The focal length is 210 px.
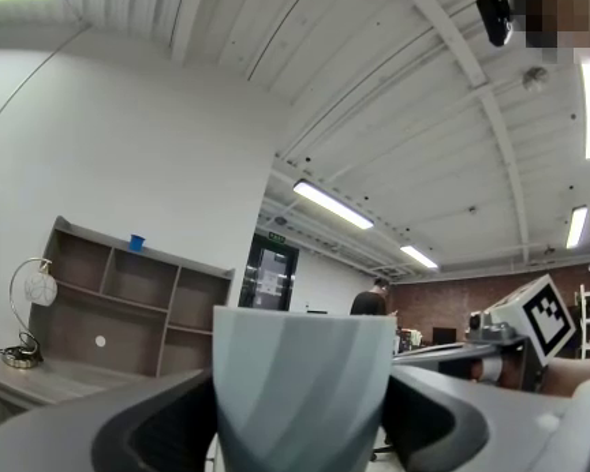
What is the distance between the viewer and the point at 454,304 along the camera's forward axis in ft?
13.491

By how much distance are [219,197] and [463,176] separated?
8.594 ft

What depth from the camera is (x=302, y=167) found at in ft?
8.349

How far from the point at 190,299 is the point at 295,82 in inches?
71.72

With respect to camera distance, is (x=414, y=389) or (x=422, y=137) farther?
(x=422, y=137)

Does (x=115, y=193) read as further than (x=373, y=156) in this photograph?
No

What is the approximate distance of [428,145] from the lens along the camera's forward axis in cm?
186.2

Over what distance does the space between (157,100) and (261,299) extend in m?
3.386

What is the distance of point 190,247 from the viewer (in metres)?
1.028

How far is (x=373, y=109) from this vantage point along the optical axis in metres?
1.694

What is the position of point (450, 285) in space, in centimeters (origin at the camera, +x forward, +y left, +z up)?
(436.8, -391.4, -111.5)

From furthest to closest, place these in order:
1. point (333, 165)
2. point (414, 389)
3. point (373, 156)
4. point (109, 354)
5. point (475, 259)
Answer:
point (475, 259) > point (333, 165) > point (373, 156) > point (109, 354) > point (414, 389)

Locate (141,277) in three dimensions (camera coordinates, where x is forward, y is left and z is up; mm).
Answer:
(845, 744, -176)

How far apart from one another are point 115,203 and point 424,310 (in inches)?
236.75

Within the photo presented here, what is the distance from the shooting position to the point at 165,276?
0.913 meters

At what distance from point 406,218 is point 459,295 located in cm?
292.4

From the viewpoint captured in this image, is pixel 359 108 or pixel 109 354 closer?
pixel 109 354

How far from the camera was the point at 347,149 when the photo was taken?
2191mm

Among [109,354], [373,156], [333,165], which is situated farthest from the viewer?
[333,165]

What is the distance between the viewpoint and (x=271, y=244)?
416.5 centimetres

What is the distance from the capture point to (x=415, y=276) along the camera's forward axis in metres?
5.005

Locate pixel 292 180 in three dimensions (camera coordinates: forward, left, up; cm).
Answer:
(249.3, 2.4, 67.0)

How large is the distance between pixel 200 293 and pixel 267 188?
7.172 feet
